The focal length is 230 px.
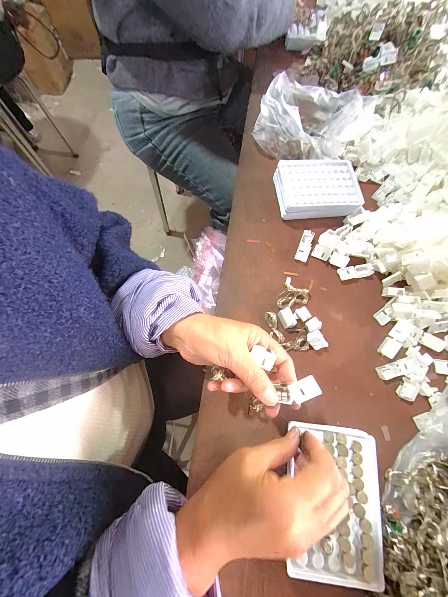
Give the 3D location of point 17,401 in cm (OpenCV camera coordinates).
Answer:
(-16.9, 8.4, 18.5)

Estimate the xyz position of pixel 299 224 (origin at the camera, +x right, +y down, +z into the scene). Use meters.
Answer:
(0.134, -0.131, 0.402)

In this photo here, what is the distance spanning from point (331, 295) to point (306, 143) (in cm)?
28.5

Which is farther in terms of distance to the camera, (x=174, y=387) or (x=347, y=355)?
(x=174, y=387)

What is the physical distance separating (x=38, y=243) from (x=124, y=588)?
270mm

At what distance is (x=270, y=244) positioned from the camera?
0.373 m

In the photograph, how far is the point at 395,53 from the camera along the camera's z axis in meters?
0.462

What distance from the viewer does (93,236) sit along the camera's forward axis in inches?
11.15

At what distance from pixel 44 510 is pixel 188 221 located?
136.1 cm

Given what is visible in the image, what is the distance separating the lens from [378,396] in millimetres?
303

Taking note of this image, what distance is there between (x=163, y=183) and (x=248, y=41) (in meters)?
0.977

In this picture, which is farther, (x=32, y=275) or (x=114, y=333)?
(x=114, y=333)

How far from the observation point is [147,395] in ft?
1.365

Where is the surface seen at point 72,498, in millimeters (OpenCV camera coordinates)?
(-130, 171, 194)

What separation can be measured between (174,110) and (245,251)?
520 millimetres

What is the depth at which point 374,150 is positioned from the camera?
428 mm

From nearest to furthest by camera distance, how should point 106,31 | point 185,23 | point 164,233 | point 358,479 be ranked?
point 358,479 < point 185,23 < point 106,31 < point 164,233

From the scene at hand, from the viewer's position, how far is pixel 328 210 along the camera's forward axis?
383mm

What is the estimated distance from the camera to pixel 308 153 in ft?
1.417

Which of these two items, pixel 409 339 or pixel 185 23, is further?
pixel 185 23

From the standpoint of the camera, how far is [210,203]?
71.8cm

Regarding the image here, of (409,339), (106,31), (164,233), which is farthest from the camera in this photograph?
(164,233)

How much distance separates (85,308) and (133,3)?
0.680 metres
